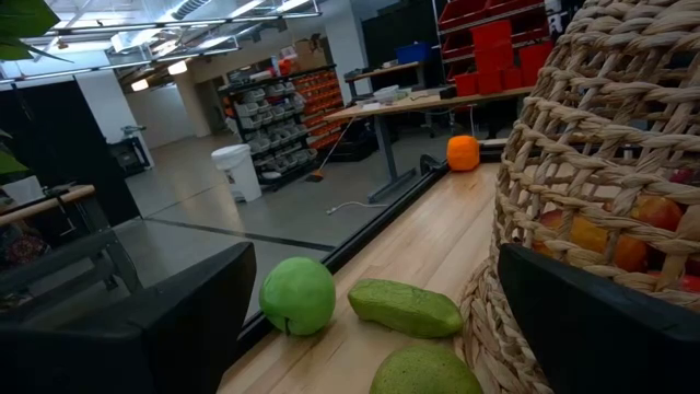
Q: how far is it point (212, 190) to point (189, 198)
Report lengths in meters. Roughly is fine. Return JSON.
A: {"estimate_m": 0.31}
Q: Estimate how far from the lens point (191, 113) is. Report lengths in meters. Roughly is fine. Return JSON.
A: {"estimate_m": 5.58}
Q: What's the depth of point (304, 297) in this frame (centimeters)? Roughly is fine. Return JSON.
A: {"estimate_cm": 36}
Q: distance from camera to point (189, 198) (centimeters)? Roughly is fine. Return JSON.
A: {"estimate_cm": 475}
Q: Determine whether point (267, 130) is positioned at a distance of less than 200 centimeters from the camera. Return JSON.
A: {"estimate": false}
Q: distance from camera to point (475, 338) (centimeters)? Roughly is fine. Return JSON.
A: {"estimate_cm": 31}
